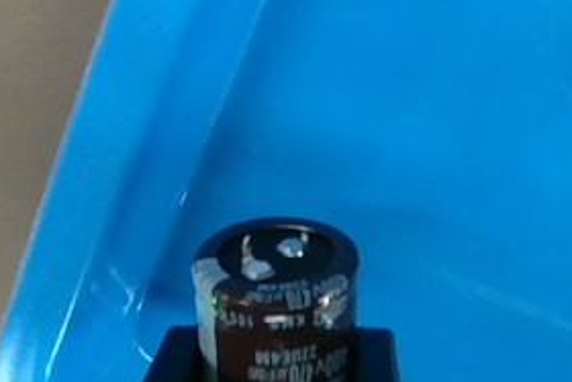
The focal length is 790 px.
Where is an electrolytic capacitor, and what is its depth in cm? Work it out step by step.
Location: (272, 278)
Endpoints: (207, 362), (352, 362)
Apparent span = 352 - 207 = 145 px
True span ≈ 2.6 cm
Distance = focal length * true span / apparent span = 790 * 2.6 / 145 = 14.2 cm
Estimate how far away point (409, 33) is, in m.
0.167
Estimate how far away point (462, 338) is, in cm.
19.3
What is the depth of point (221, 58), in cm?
17.0
